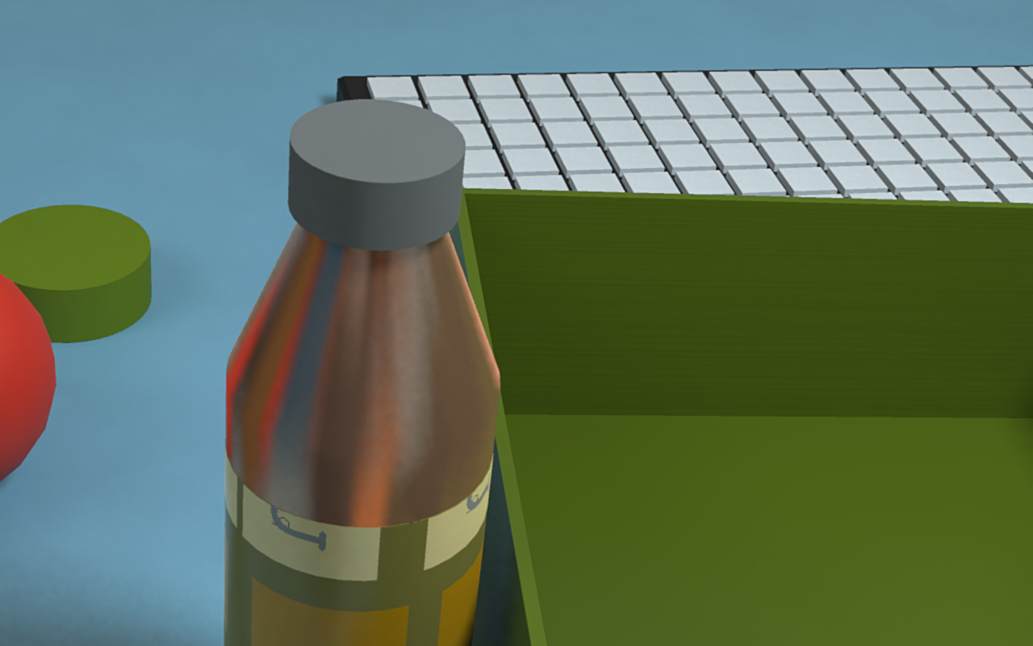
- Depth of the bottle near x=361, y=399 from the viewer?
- 30.2 cm
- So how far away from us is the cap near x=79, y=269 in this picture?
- 51.4 cm
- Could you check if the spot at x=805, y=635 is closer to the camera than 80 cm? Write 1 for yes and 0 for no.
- 1
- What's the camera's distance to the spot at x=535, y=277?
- 47.6 cm
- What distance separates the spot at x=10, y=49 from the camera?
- 67.0 cm
